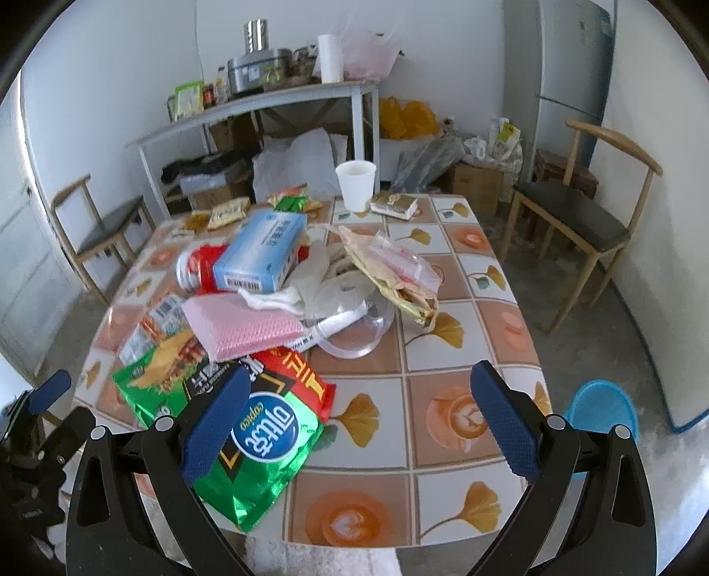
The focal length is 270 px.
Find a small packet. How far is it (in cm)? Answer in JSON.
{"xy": [395, 205], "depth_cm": 45.9}
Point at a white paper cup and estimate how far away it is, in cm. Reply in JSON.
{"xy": [356, 184], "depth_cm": 44.7}
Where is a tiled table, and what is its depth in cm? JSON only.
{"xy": [448, 355], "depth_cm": 26.3}
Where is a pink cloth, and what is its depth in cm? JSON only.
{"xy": [244, 324], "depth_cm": 19.3}
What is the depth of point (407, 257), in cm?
24.9
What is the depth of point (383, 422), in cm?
21.6
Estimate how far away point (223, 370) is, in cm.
19.0
